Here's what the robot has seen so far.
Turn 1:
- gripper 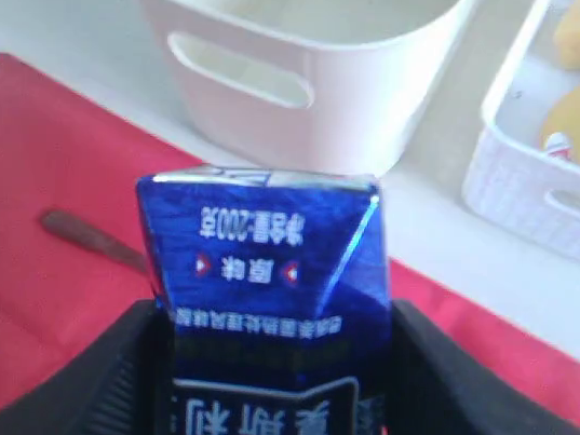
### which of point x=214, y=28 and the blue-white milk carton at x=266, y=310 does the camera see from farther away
Point x=214, y=28.

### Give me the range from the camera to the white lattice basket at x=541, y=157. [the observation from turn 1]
24.5cm.

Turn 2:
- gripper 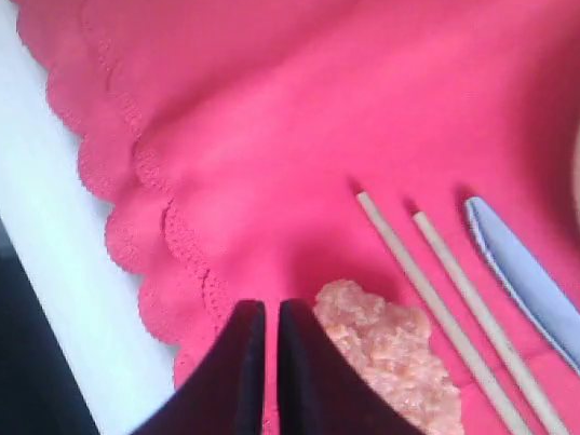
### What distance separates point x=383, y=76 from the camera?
23.1cm.

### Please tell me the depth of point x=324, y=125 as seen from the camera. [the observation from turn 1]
26.8cm.

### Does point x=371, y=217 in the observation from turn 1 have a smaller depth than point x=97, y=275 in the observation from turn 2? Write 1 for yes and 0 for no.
1

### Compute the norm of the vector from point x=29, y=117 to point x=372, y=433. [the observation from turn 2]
24.7cm.

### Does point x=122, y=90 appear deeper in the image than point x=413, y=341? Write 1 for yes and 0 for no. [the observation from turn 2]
1

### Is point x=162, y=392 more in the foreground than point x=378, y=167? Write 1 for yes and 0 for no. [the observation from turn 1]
1

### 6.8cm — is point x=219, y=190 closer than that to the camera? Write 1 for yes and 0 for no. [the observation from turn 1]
0

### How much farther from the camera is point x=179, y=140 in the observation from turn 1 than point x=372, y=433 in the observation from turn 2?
29.2cm.

